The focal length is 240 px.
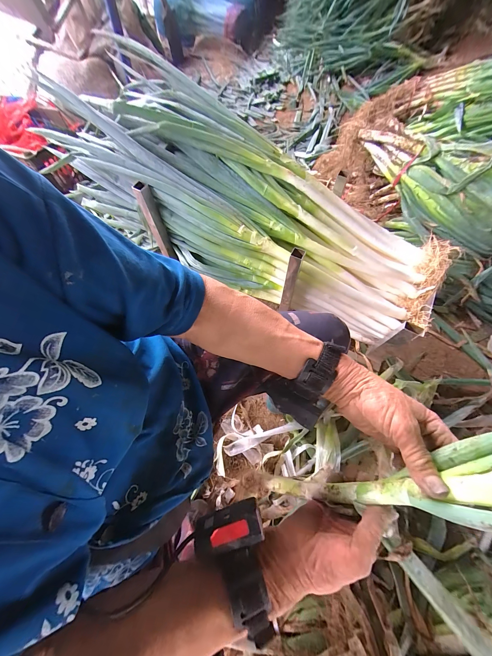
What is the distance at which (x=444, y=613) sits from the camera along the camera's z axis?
0.24 metres

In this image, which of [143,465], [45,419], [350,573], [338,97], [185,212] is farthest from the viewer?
[338,97]

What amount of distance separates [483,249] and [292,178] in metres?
0.68

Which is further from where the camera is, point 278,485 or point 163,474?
point 278,485

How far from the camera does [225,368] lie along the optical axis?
384mm

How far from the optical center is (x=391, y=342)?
538mm

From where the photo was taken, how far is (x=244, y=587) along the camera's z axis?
0.729 ft

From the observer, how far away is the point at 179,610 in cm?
21.3

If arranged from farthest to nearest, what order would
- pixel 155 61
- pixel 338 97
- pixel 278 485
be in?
pixel 338 97
pixel 155 61
pixel 278 485

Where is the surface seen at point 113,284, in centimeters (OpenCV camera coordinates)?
(-10.3, -3.4, 18.7)

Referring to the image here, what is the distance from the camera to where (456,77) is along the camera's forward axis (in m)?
0.94

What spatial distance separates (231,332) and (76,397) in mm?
154

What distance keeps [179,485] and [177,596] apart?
0.400 feet

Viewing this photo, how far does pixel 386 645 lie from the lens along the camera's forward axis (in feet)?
1.38

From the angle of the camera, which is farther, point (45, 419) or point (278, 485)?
point (278, 485)

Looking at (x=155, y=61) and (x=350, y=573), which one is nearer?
(x=350, y=573)

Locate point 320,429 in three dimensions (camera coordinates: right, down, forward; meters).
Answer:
(0.219, 0.300, 0.713)

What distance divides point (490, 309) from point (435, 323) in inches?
6.34

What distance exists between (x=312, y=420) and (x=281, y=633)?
1.918 ft

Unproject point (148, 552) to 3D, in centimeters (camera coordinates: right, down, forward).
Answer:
(-12.8, 29.3, 31.6)

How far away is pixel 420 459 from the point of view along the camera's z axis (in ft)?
0.73

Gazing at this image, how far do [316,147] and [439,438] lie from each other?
4.366ft

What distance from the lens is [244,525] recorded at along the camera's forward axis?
0.24m
